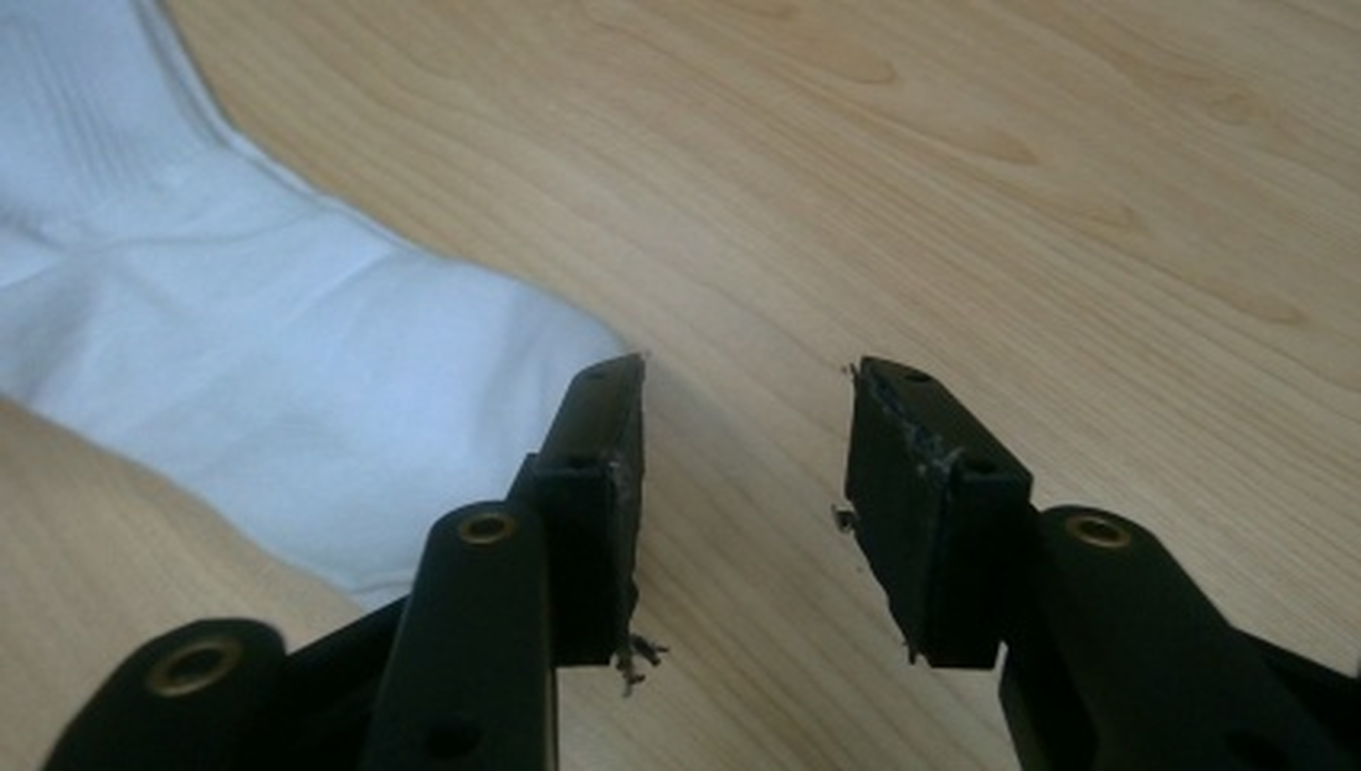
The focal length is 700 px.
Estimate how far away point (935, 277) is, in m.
0.197
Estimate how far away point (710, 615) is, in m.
0.163
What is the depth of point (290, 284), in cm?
19.1
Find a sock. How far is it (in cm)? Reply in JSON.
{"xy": [322, 371], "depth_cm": 18.3}
